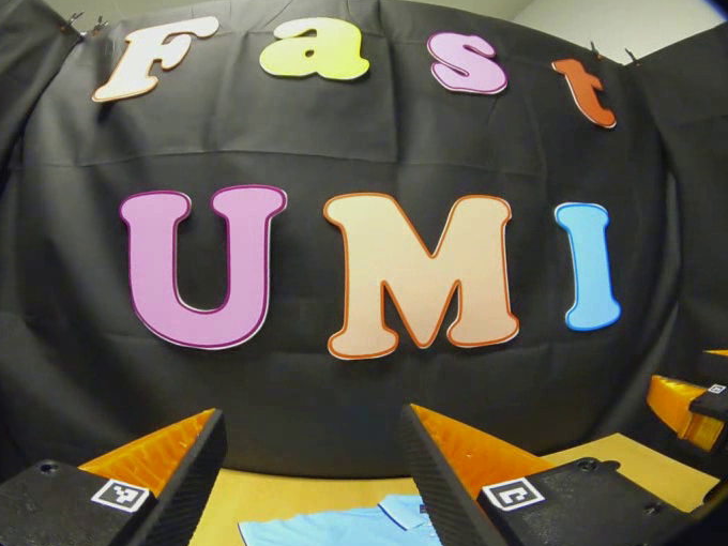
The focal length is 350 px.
What depth would a depth sensor at the camera report for pixel (503, 313)?
=> 55.3 centimeters.
Along the viewing direction, how far away is pixel (442, 503)?
=> 8.3 centimeters.
Quick one: depth of pixel (286, 485)?
=> 52.1 centimeters.
Which is at less depth: pixel (452, 490) or pixel (576, 139)?
=> Pixel (452, 490).
please estimate depth for pixel (170, 268)
=> 51.5 centimeters.
